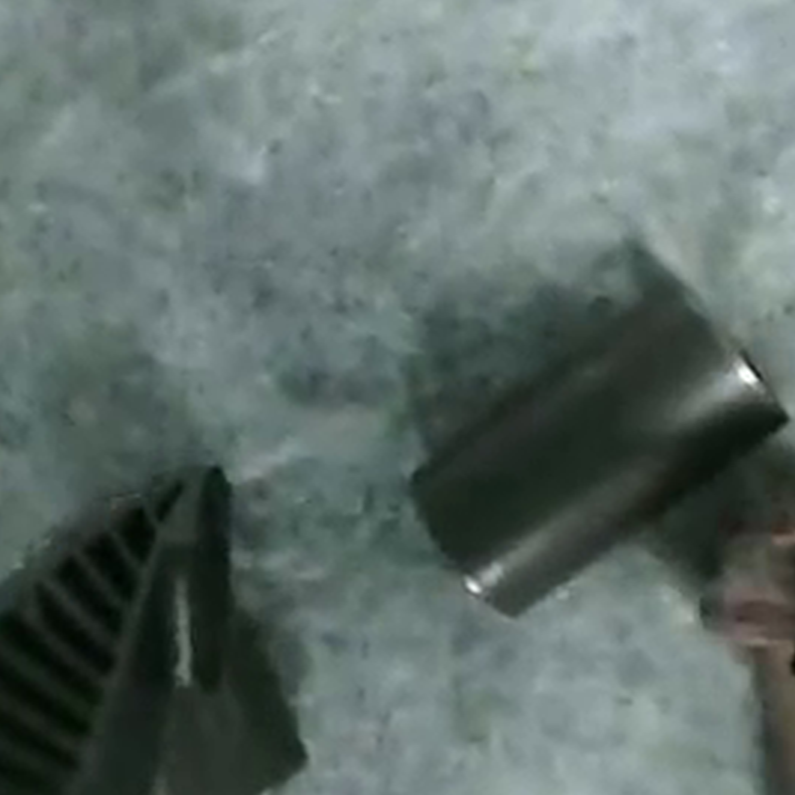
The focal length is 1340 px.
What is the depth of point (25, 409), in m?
0.15
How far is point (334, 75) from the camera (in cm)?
14.7
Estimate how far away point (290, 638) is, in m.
0.14
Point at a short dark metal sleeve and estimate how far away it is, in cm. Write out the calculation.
Position in the image: (647, 409)
Edges: (448, 555), (734, 346)
Span in pixels = √((734 - 448)² + (555 - 346)²) = 354 px
Physical span ≈ 3.3 cm
Distance from the camera = focal length · physical span / span in pixels = 1340 · 3.3 / 354 = 12.5 cm
